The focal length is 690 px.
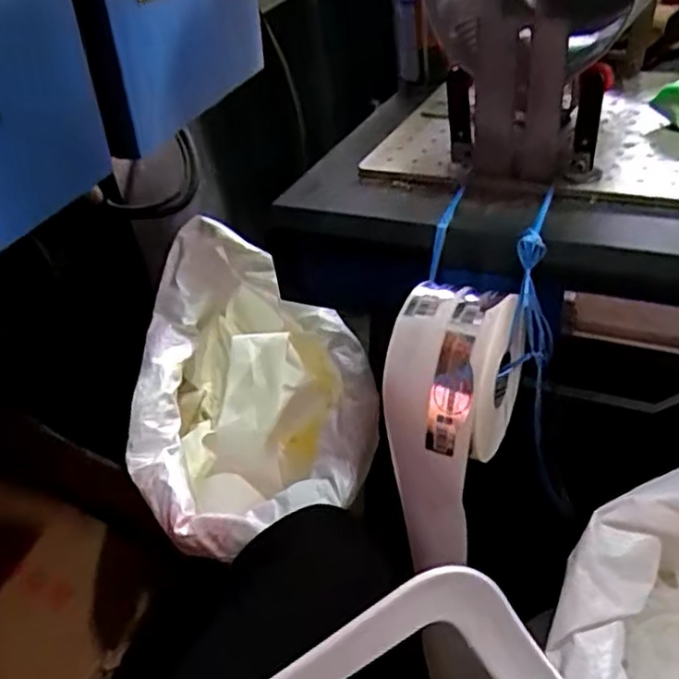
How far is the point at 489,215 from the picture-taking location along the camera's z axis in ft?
1.827

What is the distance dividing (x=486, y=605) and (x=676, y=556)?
281 mm

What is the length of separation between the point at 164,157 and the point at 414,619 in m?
0.911

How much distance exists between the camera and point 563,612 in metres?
0.464

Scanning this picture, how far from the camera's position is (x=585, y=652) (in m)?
0.450

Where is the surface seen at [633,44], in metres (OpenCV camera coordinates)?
(0.295, -0.296, 0.689)

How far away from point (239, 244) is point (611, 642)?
2.036 ft

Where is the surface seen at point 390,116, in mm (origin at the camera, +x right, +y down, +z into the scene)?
(55, -238, 741)

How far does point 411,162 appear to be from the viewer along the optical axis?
0.625 m

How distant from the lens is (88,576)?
3.260 ft

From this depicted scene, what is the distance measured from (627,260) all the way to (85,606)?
0.870 metres

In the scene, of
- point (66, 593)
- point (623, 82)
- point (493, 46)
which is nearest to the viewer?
point (493, 46)

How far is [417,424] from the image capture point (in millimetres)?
489

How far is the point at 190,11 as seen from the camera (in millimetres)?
712

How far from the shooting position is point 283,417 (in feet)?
2.542

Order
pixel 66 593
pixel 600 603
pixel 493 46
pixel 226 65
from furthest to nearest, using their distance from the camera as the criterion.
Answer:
pixel 66 593 > pixel 226 65 > pixel 493 46 > pixel 600 603

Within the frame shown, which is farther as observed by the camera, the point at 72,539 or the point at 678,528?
the point at 72,539

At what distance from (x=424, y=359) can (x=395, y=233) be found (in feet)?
0.465

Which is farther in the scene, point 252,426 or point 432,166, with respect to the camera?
point 252,426

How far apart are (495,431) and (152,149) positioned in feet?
2.433

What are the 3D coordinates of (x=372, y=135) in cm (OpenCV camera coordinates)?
(3.4, -20.4, 69.4)

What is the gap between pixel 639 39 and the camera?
2.249 feet
